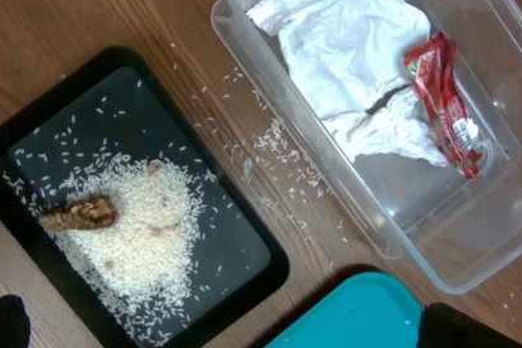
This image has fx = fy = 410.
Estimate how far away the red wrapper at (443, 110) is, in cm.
39.1
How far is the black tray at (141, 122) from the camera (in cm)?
40.2
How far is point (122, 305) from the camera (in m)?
0.406
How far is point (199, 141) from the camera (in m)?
0.406
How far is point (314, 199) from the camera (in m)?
0.421
